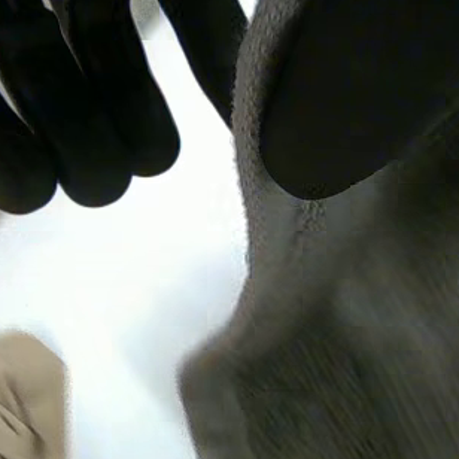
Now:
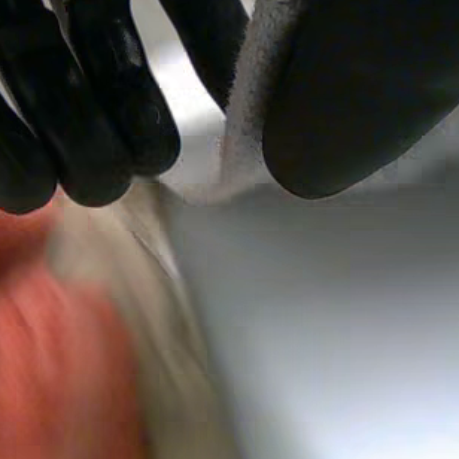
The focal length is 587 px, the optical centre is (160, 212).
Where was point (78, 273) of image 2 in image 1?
out of view
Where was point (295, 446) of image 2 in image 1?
out of view
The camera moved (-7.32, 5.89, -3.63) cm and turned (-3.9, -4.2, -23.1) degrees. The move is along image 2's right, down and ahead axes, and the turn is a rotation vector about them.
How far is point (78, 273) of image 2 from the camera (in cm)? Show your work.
Match in image 1: out of view, so can't triangulate
Estimated depth ≈ 32.1 cm
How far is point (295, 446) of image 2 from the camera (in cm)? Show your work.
Match in image 1: out of view, so can't triangulate
Estimated depth ≈ 25.6 cm
